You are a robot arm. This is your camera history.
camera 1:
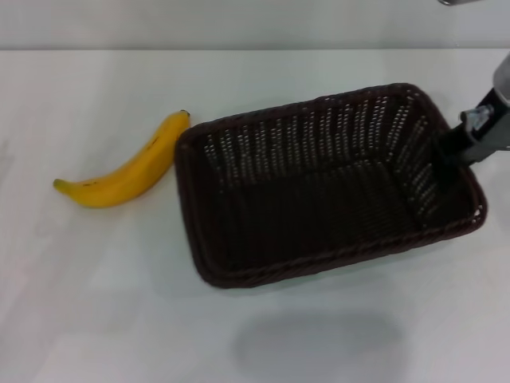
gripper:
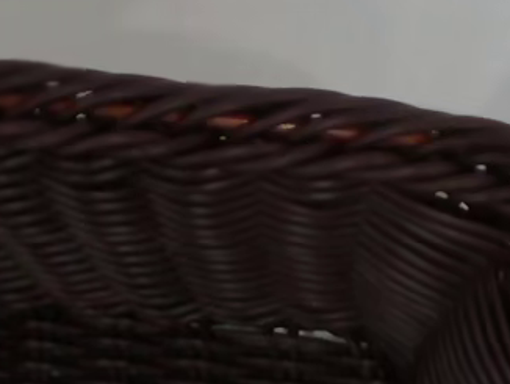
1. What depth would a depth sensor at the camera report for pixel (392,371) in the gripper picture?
Roughly 28.1 centimeters from the viewpoint.
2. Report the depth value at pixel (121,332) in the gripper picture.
Somewhere near 29.2 centimeters.
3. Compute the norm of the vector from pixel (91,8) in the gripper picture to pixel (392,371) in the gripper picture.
approx 15.6 centimeters
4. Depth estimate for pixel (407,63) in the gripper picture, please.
Depth: 31.1 centimeters.
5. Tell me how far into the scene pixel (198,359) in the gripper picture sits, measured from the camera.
28.9 centimeters.
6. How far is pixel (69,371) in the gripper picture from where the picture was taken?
Approximately 29.1 centimeters.
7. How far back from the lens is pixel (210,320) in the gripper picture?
Somewhere near 29.1 centimeters.
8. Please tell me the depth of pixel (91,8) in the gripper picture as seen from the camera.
The camera is 32.5 centimeters from pixel (91,8) in the gripper picture.
